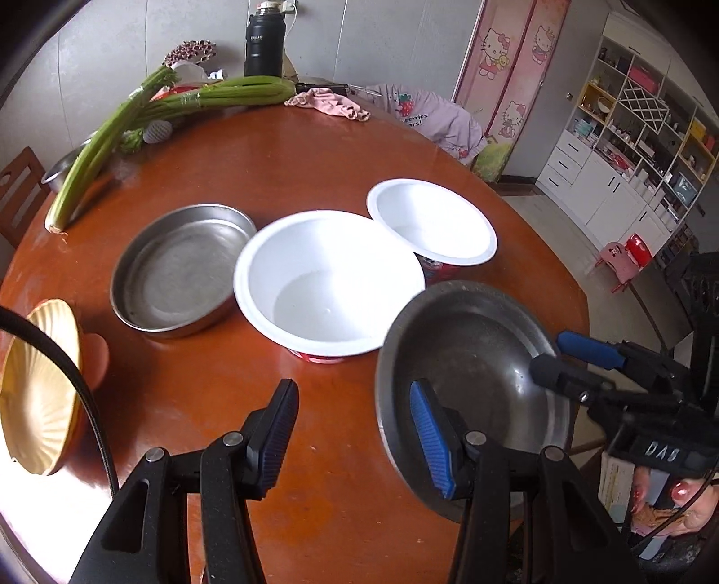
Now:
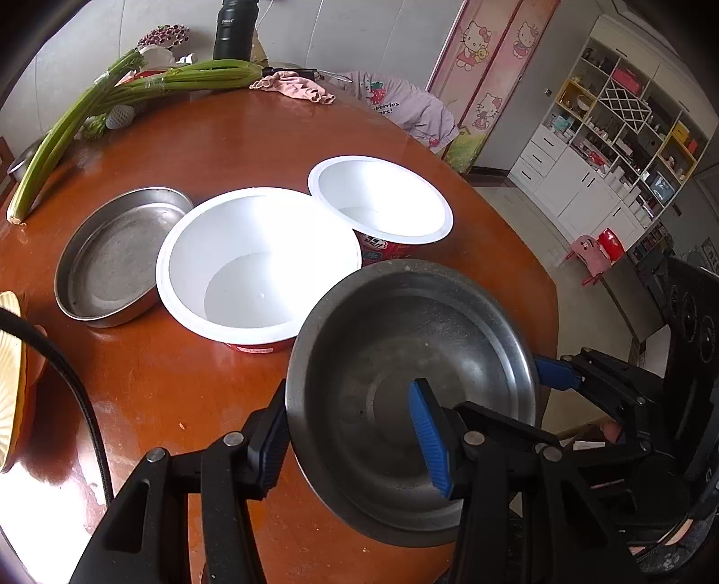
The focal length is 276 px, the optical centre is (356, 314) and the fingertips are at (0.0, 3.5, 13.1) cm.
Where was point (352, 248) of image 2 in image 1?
[416, 270]
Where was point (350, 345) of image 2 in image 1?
[415, 356]
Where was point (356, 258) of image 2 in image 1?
[421, 279]
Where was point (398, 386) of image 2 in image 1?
[453, 393]
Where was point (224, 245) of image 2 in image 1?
[291, 263]
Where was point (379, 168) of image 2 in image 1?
[429, 192]
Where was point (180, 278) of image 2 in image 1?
[256, 292]
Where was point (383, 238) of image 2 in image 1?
[439, 260]
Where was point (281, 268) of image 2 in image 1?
[344, 285]
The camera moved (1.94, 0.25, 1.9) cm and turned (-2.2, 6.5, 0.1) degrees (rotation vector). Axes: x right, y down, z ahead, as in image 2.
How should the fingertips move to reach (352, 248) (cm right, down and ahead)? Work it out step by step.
Same point in image 1: (416, 270)
Lens distortion: small
With the camera's turn undone = (416, 270) rotated by (2.2, -6.5, -0.1) degrees = (384, 260)
Disparity in x = 384 − 352 = 32 px
Pixels from centre = 384 − 356 = 28 px
Depth = (focal length × move right − pixels from centre × move ahead) ÷ disparity = (276 × 1.94 − 28 × 1.9) ÷ 32 = (535.44 − 53.2) ÷ 32 = 482.24 ÷ 32 = 15.1 cm
Right of the camera = (x − centre x) × depth ÷ focal length = (352 − 356) × 15.1 ÷ 276 = -0.2 cm
Down from the camera = (y − centre y) × depth ÷ focal length = (248 − 314) × 15.1 ÷ 276 = -3.6 cm
Offset = (right, down, depth) − fingertips = (-0.2, -3.6, 15.1) − (0.0, 3.5, 13.1) = (-0.2, -7.1, 2.0) cm
Would closing now pinch that exact spot? no
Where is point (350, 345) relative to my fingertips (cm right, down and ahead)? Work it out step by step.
Same point in image 1: (415, 356)
Lens distortion: small
With the camera's turn undone = (415, 356) rotated by (2.2, -6.5, -0.1) degrees = (383, 344)
Disparity in x = 383 − 350 = 33 px
Pixels from centre = 383 − 356 = 27 px
Depth = (focal length × move right − pixels from centre × move ahead) ÷ disparity = (276 × 1.94 − 27 × 1.9) ÷ 33 = (535.44 − 51.3) ÷ 33 = 484.14 ÷ 33 = 14.7 cm
Right of the camera = (x − centre x) × depth ÷ focal length = (350 − 356) × 14.7 ÷ 276 = -0.3 cm
Down from the camera = (y − centre y) × depth ÷ focal length = (345 − 314) × 14.7 ÷ 276 = 1.7 cm
Offset = (right, down, depth) − fingertips = (-0.3, 1.7, 14.7) − (0.0, 3.5, 13.1) = (-0.3, -1.8, 1.6) cm
Would closing now pinch that exact spot? no
